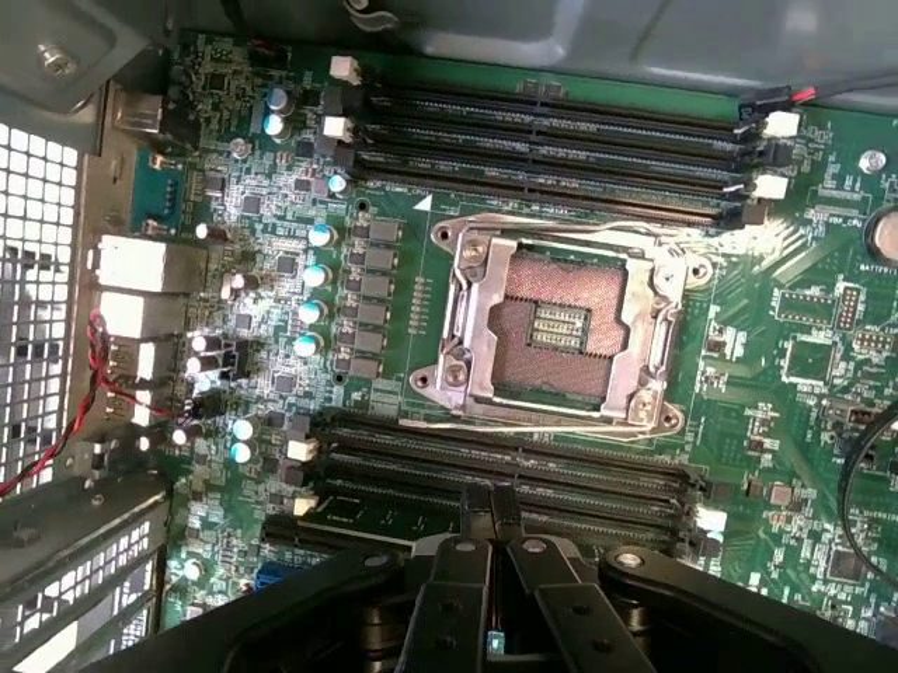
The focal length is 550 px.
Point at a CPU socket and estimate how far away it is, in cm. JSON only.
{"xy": [563, 311], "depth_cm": 20.3}
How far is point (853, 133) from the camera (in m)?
0.19
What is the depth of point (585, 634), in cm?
7.6
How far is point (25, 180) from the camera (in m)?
0.16
